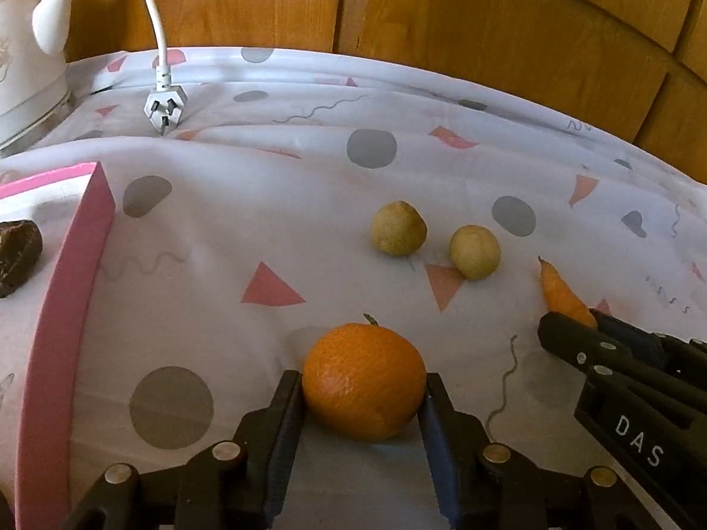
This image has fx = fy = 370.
A gripper closing on the orange near (363, 377) needs an opening of about 3.8 cm.
The z-distance from the camera to the orange near (363, 377) is 10.3 cm.
Straight-line distance, the pink-edged tray near (55, 399) to the orange near (363, 377): 10.1 cm.
